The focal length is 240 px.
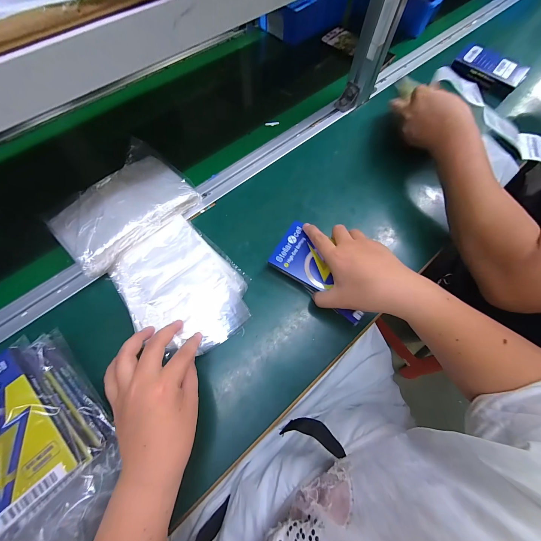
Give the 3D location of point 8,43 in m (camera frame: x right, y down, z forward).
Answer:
(-0.189, -0.164, 0.178)

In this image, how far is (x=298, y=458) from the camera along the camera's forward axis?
31.0 cm

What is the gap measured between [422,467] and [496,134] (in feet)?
1.657

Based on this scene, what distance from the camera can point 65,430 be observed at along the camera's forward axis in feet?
0.747

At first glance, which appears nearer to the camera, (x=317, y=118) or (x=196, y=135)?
(x=317, y=118)

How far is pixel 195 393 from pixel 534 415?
0.976ft

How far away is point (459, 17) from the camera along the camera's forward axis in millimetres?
617

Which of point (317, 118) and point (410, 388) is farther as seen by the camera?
point (410, 388)

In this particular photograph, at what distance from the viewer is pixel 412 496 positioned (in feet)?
0.584

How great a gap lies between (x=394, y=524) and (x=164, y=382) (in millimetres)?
206

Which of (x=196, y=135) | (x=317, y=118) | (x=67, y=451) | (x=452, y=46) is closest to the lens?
(x=67, y=451)

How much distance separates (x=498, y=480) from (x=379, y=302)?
144 millimetres

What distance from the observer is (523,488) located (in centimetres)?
14.8

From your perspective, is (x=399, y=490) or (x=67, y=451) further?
(x=67, y=451)

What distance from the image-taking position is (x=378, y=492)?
195 mm

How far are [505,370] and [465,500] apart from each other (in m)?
0.134

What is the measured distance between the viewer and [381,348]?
450 millimetres

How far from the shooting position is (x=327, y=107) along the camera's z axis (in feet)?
1.590

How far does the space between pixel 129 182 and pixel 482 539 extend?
491 millimetres

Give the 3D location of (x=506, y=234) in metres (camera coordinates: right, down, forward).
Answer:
(0.274, -0.042, 0.277)

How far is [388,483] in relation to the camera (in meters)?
0.197

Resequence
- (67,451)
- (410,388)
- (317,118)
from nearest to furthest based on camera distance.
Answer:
(67,451) < (317,118) < (410,388)

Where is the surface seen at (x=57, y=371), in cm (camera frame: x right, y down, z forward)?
(-23.6, 11.1, 27.1)
